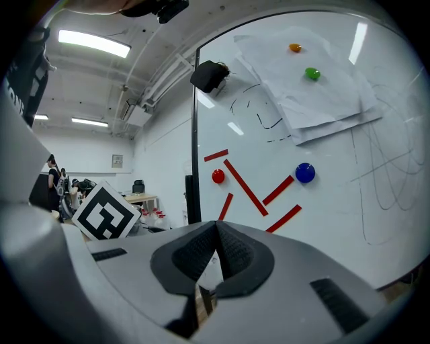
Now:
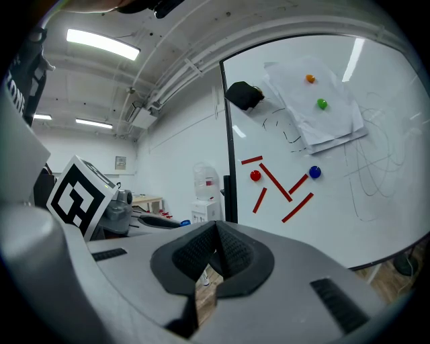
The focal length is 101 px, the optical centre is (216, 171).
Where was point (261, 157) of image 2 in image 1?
[227, 151]
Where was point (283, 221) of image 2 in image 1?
hidden
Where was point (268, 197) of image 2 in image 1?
[234, 206]
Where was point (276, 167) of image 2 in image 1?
[245, 165]
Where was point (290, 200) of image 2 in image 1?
[265, 214]
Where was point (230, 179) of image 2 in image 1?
[192, 180]
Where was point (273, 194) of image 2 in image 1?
[241, 203]
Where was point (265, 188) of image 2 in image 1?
[230, 194]
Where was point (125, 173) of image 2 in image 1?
[122, 171]
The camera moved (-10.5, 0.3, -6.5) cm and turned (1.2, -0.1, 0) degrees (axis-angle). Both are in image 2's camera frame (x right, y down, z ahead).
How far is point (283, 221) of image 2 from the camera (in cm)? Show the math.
Same point in image 1: hidden, so can't triangulate
Depth by eye ≈ 22.7 cm
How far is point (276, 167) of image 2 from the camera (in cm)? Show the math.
Same point in image 1: (245, 165)
Lens distortion: too large to triangulate
Depth by eye ≈ 24.7 cm
